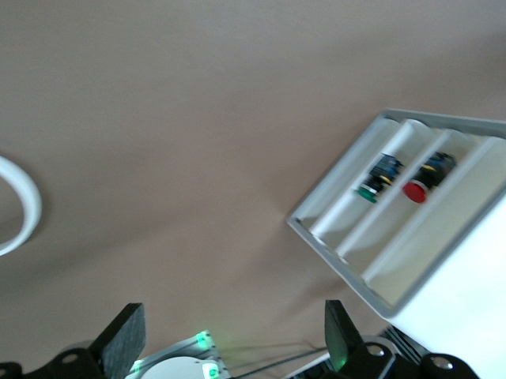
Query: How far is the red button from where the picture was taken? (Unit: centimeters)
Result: 44.0
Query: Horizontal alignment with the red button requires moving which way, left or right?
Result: right
